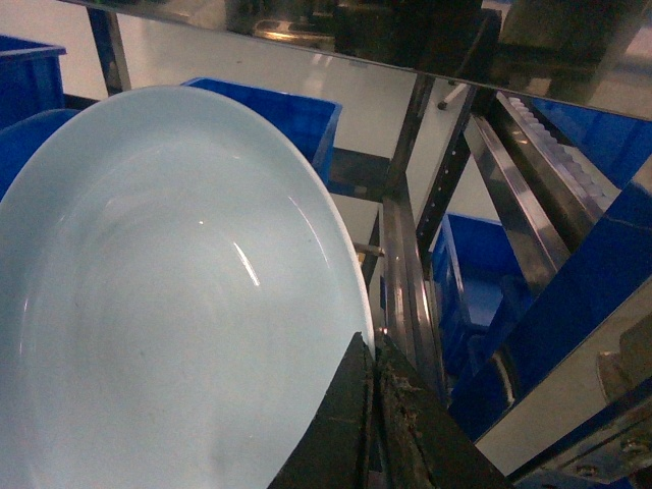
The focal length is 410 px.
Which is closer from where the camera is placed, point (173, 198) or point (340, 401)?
point (340, 401)

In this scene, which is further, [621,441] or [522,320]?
[621,441]

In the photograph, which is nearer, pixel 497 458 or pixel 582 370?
pixel 582 370

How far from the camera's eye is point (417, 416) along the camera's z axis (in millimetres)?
72

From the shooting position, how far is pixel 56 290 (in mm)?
164

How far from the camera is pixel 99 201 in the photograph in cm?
15.9

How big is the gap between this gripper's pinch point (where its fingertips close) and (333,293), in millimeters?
20

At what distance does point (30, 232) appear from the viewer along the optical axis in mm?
160

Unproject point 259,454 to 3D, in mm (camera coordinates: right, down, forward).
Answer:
(-22, 61, 123)

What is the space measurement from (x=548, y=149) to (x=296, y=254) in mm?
578

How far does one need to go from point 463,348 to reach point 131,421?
0.808 m

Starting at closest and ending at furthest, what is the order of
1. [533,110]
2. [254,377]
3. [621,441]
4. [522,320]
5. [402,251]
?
[254,377] < [522,320] < [621,441] < [402,251] < [533,110]

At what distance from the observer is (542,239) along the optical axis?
418 mm

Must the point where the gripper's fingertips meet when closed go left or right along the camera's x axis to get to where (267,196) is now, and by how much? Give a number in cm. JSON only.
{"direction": "left", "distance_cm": 3.0}

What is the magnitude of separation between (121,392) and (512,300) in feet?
2.066

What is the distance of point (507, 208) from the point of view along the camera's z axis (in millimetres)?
512

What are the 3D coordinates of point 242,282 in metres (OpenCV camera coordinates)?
(-0.029, 0.010, 0.134)

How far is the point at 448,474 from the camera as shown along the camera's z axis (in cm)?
6.1

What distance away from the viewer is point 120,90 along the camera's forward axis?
0.916 meters

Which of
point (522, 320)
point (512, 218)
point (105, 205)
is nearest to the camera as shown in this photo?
point (105, 205)

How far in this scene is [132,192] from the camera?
155 mm

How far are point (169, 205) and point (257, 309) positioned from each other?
0.176 feet

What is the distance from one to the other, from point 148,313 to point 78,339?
3.6cm

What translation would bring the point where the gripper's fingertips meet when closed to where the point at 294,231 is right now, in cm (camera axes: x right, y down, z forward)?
(-2.0, -2.9, 2.2)

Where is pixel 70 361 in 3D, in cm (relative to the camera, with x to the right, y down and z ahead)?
(-10.4, 4.3, 16.1)

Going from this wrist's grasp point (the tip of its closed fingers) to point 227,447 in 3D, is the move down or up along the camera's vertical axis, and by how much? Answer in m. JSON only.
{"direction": "down", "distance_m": 0.039}

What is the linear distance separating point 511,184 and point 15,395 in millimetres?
532
